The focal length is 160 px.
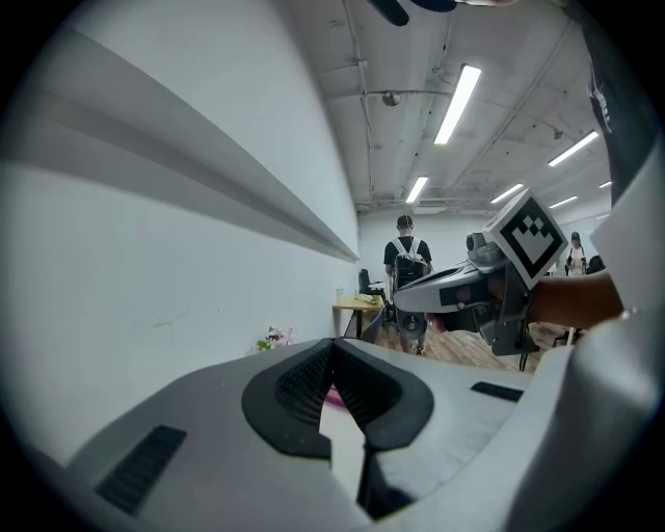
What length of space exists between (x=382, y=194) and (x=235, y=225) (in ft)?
15.485

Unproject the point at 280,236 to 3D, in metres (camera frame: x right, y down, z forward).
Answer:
(-0.289, -0.149, 0.848)

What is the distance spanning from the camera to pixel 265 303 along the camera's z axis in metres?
0.682

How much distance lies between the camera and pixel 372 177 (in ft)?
11.443

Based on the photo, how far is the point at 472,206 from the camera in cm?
404.4

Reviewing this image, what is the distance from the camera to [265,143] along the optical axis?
42.9 centimetres

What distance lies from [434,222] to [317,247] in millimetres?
5032

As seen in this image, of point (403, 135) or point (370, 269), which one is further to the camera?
point (370, 269)

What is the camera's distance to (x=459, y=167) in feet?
9.505

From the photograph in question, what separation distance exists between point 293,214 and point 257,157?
52.4cm

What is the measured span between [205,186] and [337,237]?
4.375ft

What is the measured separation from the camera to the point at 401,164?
9.830 ft

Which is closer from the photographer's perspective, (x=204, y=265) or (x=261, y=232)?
(x=204, y=265)

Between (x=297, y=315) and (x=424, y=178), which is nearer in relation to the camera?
(x=297, y=315)

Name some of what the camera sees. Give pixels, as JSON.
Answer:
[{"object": "person", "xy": [405, 255]}]

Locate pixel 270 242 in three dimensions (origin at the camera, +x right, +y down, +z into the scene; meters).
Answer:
(-0.308, -0.103, 0.760)

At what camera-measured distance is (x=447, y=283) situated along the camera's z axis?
0.134 m

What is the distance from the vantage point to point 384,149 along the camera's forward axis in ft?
8.424
